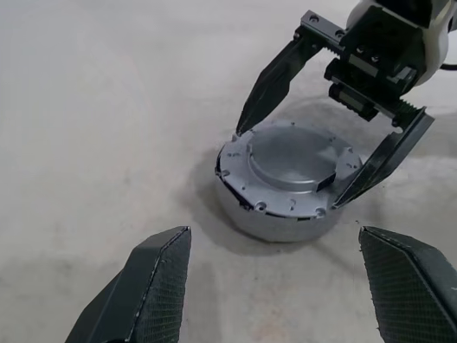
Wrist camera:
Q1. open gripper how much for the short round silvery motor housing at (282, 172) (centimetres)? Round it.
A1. From the image, the width of the short round silvery motor housing at (282, 172) is estimated at 8cm.

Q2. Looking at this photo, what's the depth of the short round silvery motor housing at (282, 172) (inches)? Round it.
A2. From where the picture was taken, the short round silvery motor housing at (282, 172) is about 8in away.

